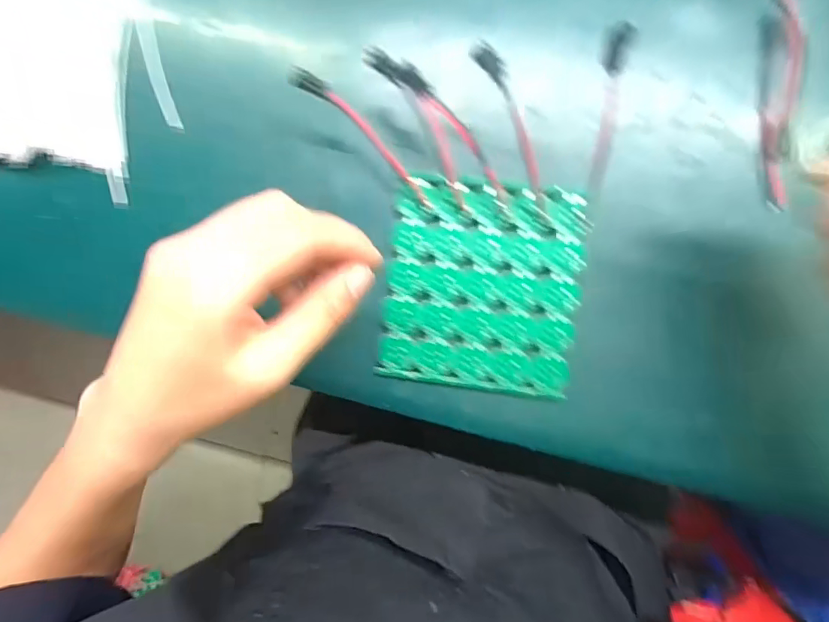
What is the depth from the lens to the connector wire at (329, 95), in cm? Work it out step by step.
Edges: (291, 72), (431, 205)
Actual size parallel to the image plane ≈ 10.4 cm
Size in the image = √((431 - 291)² + (205 - 72)²) = 193 px
Focal length ≈ 490 px
Distance from the camera = focal length · actual size / size in the image = 490 · 10.4 / 193 = 26.4 cm
